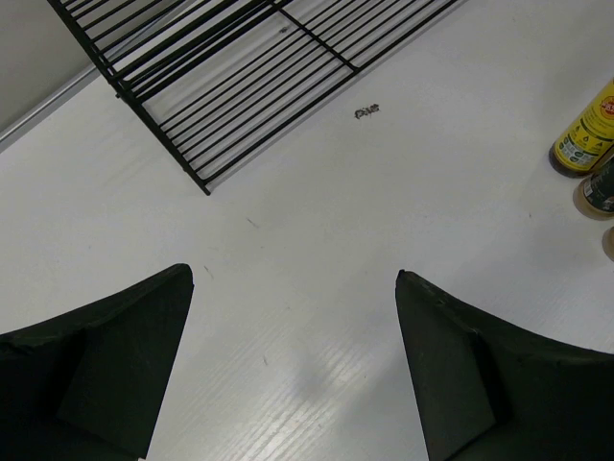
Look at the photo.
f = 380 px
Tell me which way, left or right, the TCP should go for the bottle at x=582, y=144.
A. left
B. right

B. right

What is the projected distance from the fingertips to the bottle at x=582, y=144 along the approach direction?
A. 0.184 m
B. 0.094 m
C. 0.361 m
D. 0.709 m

A. 0.184 m

